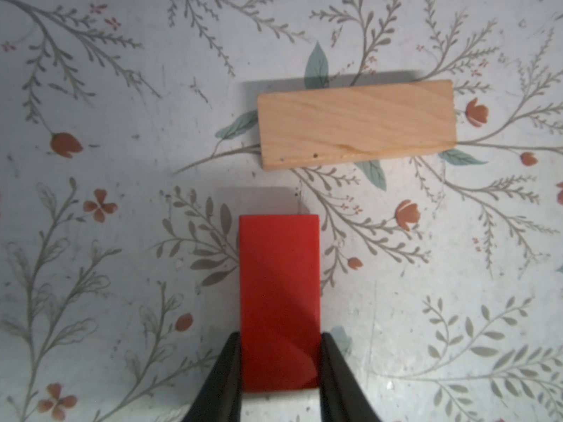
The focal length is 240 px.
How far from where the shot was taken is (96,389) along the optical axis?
9.5cm

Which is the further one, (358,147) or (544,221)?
(544,221)

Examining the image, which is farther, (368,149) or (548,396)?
(548,396)

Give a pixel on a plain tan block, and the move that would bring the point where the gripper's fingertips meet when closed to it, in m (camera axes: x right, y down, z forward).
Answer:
[357, 124], offset (0.029, -0.080, -0.008)

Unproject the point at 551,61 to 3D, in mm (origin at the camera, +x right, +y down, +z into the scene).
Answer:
(124, -64, 109)

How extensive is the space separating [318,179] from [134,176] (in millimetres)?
75

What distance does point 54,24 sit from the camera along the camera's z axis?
0.304ft

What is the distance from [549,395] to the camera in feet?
0.361

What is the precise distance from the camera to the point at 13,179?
92 mm

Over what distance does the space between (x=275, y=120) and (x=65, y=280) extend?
4.01 inches

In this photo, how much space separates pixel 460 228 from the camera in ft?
0.347

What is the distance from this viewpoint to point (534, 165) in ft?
0.356

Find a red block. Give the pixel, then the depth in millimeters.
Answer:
(278, 285), 83 millimeters

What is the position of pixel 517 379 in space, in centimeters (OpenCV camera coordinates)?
(10.7, 7.2, 10.9)

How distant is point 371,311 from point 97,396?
0.384 ft

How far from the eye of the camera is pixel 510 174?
10.8 cm

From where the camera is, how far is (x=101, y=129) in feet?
0.309

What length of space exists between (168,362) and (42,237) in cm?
6.8
